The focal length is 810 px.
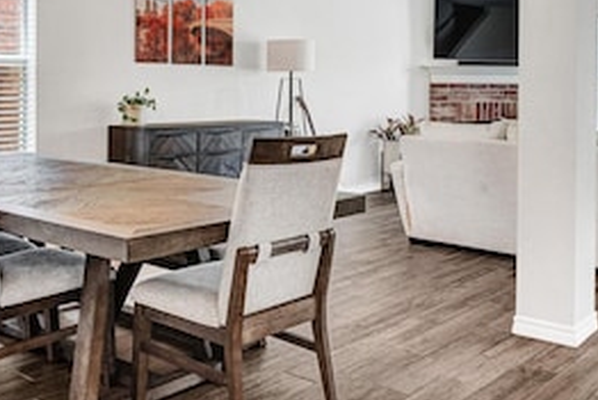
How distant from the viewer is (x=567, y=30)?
11.3ft

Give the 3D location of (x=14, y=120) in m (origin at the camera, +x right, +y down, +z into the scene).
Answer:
(-1.88, -0.55, 5.55)

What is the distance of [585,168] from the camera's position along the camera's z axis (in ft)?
11.8

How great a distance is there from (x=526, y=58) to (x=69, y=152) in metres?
3.44

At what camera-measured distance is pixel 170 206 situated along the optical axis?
113 inches

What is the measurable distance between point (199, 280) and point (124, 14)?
3.71 metres

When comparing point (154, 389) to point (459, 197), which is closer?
point (154, 389)

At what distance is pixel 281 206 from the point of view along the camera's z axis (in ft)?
8.51

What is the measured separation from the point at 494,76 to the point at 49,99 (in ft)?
16.9

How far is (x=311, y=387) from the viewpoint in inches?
128

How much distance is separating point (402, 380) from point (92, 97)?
3.52 metres

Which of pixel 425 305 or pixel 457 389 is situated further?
pixel 425 305

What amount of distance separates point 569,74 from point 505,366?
4.20 ft

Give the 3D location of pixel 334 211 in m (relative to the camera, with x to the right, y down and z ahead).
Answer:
(0.13, 0.04, 2.89)

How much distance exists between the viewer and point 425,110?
9.07 m

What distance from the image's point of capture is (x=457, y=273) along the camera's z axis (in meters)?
4.92

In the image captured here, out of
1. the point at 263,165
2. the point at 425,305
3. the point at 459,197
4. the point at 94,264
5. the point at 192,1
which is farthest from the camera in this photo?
the point at 192,1

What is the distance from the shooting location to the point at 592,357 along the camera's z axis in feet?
11.5

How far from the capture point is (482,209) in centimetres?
523

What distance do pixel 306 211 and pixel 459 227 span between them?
290 centimetres

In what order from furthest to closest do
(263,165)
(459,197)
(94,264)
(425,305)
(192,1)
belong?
1. (192,1)
2. (459,197)
3. (425,305)
4. (94,264)
5. (263,165)

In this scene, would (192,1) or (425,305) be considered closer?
(425,305)

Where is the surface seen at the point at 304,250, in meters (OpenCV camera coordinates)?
(0.02, 0.16, 2.74)
